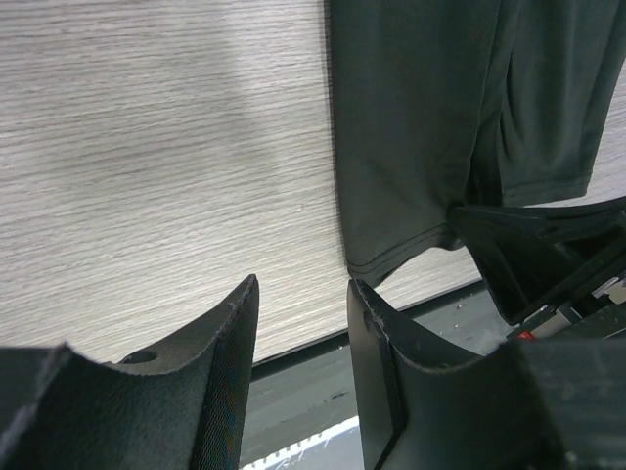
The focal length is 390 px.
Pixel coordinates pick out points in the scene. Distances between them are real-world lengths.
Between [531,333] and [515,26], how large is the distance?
0.170m

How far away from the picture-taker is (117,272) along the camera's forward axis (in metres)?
0.194

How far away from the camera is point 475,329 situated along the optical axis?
38.5 cm

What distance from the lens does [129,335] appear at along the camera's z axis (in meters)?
0.217

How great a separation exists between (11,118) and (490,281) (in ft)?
0.823

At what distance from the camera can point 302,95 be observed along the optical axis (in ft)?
0.612

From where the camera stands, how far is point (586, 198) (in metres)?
0.351

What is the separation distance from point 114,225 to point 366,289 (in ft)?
0.410

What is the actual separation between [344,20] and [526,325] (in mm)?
178

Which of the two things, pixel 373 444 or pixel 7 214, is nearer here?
pixel 373 444

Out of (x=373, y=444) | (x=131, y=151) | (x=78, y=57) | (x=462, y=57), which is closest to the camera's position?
(x=373, y=444)

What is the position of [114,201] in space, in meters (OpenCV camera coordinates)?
(-0.091, -0.016, 0.175)

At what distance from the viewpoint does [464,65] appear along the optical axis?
0.697 feet

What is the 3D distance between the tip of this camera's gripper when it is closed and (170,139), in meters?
0.089

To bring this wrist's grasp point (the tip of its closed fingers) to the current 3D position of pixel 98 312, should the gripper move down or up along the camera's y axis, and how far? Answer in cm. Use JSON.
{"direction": "down", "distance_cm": 2.2}

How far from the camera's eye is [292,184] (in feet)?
0.690

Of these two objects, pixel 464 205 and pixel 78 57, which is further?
pixel 464 205

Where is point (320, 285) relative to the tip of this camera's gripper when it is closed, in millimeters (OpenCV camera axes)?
(8, 14, 111)

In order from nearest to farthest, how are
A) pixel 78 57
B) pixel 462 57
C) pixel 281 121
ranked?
1. pixel 78 57
2. pixel 281 121
3. pixel 462 57

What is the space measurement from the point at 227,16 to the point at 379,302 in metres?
0.129

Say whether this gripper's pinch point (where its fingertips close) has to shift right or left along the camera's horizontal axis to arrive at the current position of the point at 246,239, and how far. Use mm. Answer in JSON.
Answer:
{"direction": "left", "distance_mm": 34}

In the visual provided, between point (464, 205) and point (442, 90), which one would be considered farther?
point (464, 205)

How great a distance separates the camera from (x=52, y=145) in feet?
0.503

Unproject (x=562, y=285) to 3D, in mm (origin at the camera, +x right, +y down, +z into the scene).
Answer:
(118, 23, 180)

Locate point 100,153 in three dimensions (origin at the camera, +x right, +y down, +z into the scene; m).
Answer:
(-0.091, -0.036, 0.162)

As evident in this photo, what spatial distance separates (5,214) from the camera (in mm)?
159

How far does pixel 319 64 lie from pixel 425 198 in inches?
4.47
